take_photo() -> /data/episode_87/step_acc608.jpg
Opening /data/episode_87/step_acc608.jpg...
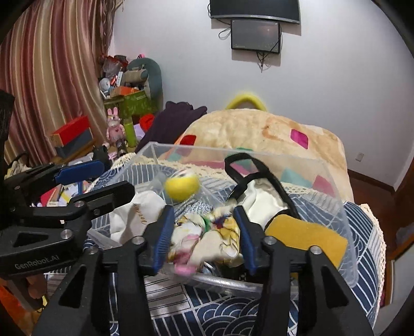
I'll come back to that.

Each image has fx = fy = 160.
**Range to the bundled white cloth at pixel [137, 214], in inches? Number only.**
5.0

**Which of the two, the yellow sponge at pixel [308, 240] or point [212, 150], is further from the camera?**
point [212, 150]

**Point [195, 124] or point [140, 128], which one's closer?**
point [195, 124]

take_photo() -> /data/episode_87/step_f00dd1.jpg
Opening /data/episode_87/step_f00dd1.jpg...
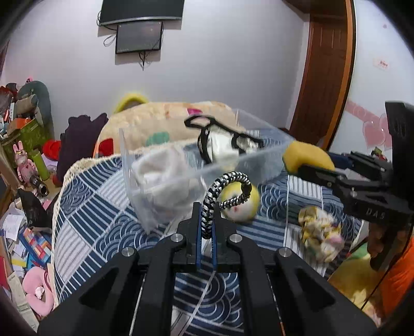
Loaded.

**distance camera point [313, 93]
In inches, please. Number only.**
63.1

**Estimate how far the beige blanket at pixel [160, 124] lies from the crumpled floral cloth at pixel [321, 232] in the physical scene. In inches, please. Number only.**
12.0

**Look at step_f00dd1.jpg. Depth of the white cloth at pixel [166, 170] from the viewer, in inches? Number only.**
6.8

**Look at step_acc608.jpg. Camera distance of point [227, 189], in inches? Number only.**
9.6

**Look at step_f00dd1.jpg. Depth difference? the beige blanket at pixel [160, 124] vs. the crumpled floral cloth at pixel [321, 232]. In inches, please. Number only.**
4.7

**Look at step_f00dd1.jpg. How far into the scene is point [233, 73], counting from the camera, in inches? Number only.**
57.9

